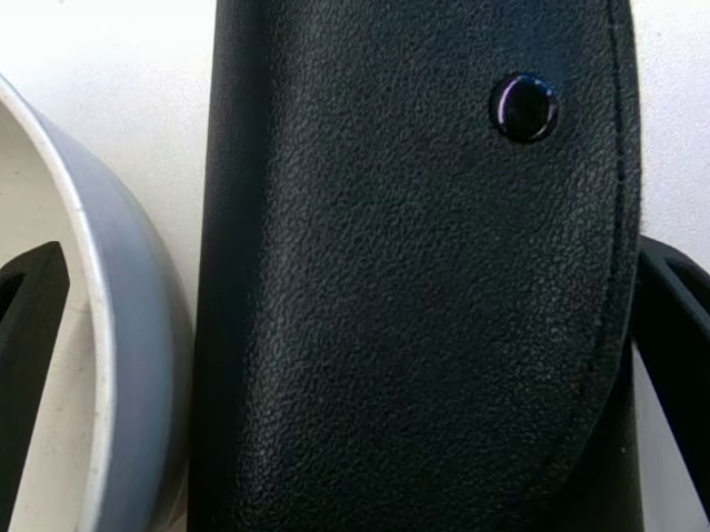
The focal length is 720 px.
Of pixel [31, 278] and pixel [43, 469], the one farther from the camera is pixel [43, 469].
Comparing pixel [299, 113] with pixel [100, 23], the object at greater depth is pixel [100, 23].
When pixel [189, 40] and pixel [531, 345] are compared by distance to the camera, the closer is pixel [531, 345].
